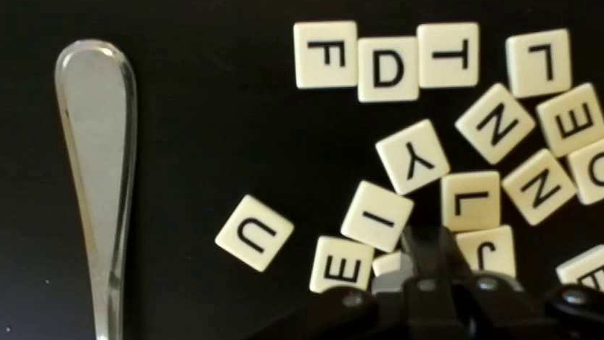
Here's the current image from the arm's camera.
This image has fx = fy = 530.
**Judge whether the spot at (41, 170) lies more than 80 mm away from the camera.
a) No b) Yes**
b) Yes

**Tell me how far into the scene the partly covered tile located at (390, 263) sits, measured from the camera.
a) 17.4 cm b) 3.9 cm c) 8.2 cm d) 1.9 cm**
a) 17.4 cm

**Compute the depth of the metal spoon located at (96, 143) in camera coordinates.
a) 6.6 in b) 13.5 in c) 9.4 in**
a) 6.6 in

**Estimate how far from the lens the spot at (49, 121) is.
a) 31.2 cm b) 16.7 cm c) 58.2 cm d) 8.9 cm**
b) 16.7 cm

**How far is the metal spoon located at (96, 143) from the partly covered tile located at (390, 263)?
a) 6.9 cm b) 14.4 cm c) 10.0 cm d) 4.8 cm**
c) 10.0 cm

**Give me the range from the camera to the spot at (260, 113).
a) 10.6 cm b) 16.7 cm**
b) 16.7 cm

